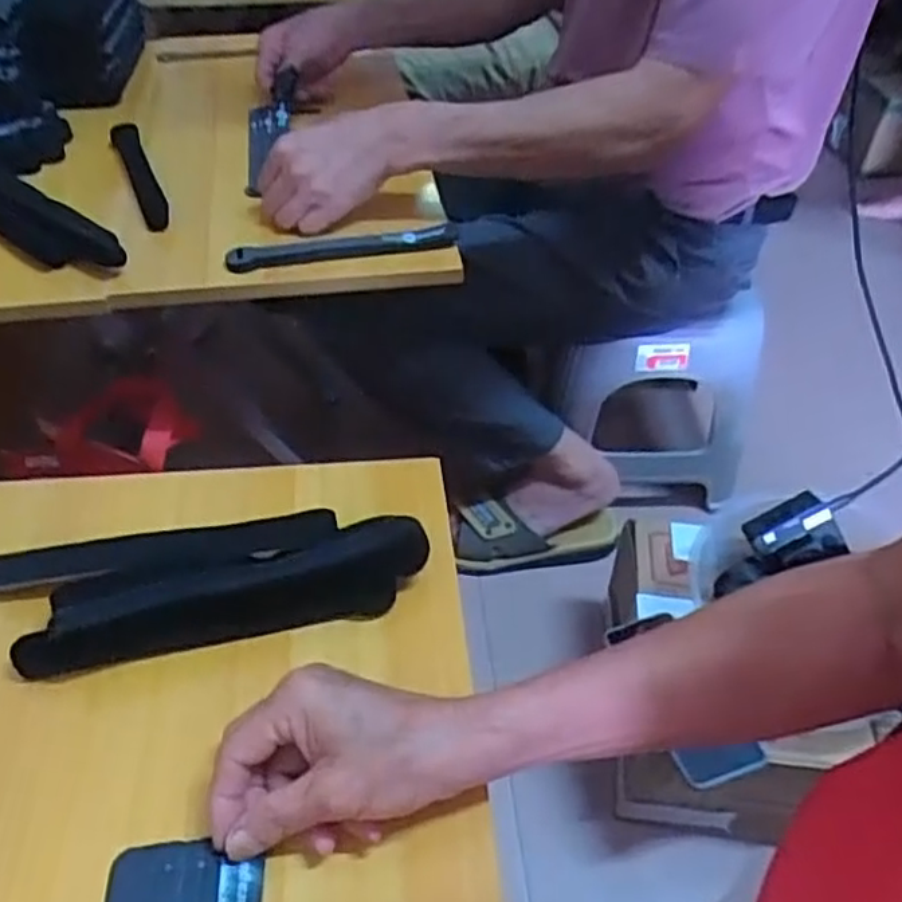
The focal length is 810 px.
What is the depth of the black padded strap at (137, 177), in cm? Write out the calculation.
Edges: (119, 124), (163, 231)
Real span ≈ 11.2 cm
Span in pixels = sqrt((163 - 119)^2 + (231 - 124)^2) = 116 px
Depth = focal length * real span / span in pixels = 810 * 11.2 / 116 = 78.2 cm
